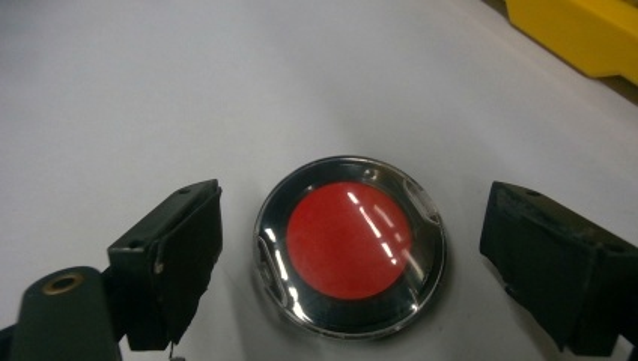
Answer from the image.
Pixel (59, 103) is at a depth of 15.6 centimetres.
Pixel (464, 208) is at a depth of 11.6 centimetres.
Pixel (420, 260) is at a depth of 9.9 centimetres.
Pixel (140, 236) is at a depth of 6.3 centimetres.
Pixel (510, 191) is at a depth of 8.1 centimetres.
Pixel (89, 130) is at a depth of 14.6 centimetres.
